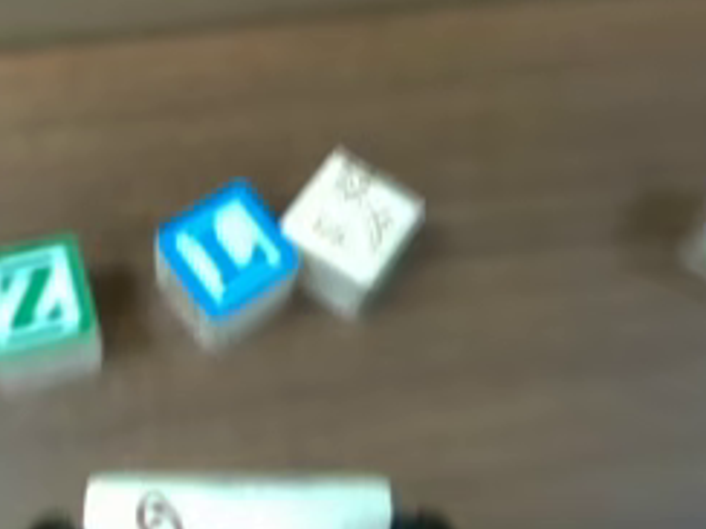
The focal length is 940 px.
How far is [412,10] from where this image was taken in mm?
338

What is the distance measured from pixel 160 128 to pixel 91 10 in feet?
0.149

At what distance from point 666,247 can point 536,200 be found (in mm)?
44

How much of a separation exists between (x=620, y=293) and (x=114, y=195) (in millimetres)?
164

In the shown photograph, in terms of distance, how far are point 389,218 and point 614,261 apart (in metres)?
0.086

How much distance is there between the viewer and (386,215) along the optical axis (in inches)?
10.69

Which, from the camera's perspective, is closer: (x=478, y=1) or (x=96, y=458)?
(x=96, y=458)

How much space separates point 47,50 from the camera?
0.307 m

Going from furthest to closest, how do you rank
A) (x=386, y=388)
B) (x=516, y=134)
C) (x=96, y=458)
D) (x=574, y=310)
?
(x=516, y=134) → (x=574, y=310) → (x=386, y=388) → (x=96, y=458)

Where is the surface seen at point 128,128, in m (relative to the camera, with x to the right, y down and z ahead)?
(-0.074, -0.045, 0.302)

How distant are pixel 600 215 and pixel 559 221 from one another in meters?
0.014

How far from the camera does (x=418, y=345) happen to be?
292 mm

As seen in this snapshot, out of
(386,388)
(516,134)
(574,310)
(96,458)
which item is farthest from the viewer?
(516,134)

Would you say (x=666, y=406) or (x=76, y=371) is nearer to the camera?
(x=76, y=371)

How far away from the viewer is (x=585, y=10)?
0.352 meters

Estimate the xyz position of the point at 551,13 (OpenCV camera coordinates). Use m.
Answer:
(0.071, -0.092, 0.348)

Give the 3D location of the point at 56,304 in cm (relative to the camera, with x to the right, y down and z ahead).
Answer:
(-8.0, 1.1, 24.6)

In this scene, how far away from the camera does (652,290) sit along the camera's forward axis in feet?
1.026

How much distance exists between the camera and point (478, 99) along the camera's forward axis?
1.078ft

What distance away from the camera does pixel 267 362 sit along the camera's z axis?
0.281 m

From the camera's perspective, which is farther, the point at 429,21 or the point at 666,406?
the point at 429,21

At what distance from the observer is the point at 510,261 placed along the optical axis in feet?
1.010

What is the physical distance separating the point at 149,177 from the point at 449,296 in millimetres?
102
